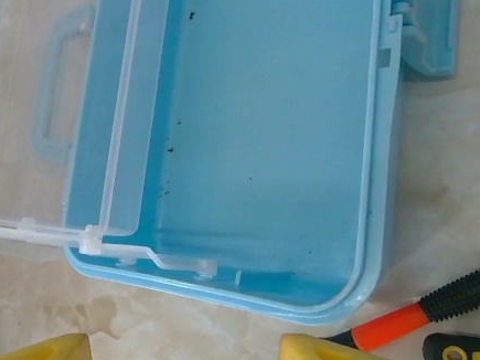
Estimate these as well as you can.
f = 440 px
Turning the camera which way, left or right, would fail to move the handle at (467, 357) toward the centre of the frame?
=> left
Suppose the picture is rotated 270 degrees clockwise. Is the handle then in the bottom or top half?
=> top
